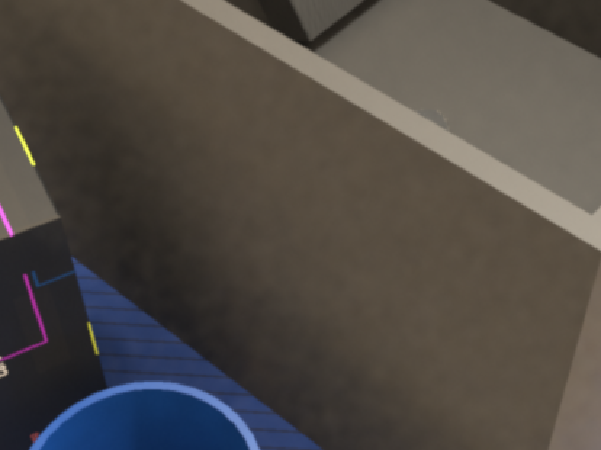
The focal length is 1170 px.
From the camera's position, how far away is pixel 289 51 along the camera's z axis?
1.159ft

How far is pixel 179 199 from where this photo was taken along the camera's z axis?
46.0cm

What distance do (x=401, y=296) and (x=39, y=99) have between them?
19.3cm

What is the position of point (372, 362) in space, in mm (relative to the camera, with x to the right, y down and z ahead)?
(26, 50, 431)

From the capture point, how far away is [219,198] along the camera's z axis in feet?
1.427

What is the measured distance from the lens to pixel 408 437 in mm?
448

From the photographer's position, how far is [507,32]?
681 mm

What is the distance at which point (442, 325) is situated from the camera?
0.381 m

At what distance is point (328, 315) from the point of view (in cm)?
43.2

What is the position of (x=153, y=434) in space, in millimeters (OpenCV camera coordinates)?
(-54, 77, 439)

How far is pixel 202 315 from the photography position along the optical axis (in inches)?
20.31

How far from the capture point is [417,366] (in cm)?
40.9

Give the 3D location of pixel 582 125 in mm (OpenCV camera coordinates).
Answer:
(154, -54, 631)

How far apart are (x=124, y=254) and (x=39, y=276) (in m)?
0.146
